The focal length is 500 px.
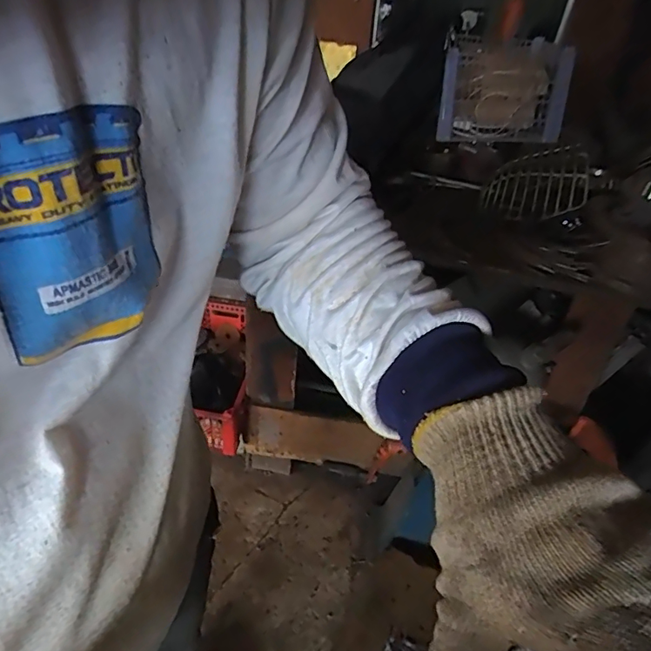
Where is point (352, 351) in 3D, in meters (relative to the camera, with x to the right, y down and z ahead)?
(0.015, 0.015, 0.282)

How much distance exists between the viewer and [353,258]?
11.72 inches

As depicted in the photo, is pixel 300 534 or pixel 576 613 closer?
pixel 576 613

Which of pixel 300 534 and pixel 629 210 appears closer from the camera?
pixel 629 210

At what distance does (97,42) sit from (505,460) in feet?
0.720

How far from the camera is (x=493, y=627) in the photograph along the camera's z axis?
204 millimetres

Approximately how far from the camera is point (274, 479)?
1.389 meters

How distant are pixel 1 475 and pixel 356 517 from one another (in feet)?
4.011

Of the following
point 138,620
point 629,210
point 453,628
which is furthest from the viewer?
point 629,210

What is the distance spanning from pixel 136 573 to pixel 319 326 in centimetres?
16.2

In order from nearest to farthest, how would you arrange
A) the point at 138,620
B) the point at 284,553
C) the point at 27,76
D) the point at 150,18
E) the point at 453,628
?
the point at 27,76 < the point at 150,18 < the point at 453,628 < the point at 138,620 < the point at 284,553

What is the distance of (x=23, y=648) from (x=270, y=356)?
961mm

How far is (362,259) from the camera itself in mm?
297

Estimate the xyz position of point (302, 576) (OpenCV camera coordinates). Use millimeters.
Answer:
(-55, 602, 1195)

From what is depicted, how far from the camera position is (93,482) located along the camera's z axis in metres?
0.232

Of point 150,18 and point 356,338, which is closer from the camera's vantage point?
point 150,18

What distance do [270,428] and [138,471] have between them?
1.034m

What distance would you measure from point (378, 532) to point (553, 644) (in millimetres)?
1169

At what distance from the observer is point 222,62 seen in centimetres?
20.5

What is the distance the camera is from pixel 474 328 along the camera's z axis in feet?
0.893

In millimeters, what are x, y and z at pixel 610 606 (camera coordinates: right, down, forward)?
(99, 97, 173)

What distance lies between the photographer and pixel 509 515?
19.8cm

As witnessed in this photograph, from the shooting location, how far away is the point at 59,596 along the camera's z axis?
0.220 meters
